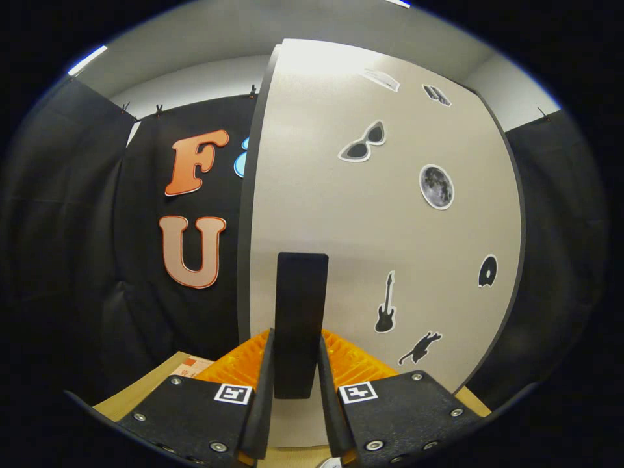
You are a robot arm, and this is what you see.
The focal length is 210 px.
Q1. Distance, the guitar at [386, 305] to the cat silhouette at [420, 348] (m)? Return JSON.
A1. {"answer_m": 0.084}

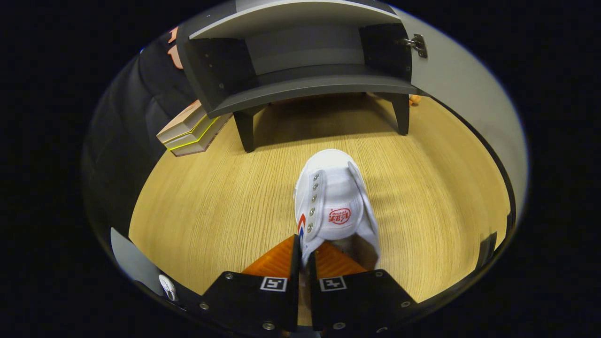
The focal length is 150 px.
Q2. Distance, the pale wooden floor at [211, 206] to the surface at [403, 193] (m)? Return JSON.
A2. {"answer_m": 0.283}

